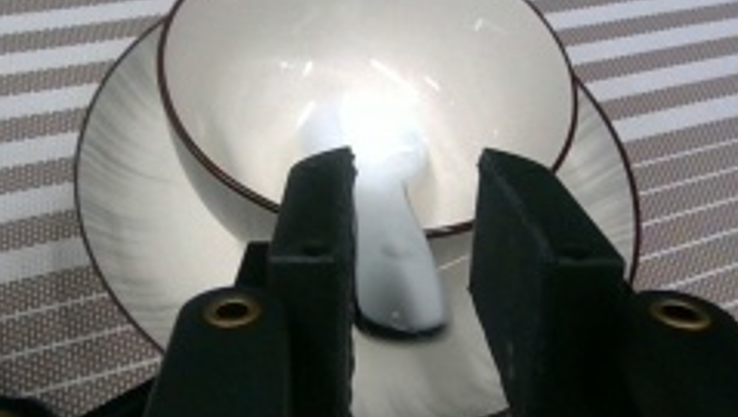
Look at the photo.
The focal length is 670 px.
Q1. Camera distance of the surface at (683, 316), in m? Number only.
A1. 0.072

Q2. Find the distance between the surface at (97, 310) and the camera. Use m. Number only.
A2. 0.207

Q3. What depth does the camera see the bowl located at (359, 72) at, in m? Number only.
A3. 0.237

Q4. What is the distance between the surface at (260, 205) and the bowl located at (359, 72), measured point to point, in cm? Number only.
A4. 10.0

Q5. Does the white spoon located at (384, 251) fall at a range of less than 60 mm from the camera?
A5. No

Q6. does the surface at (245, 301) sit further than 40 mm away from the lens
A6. Yes

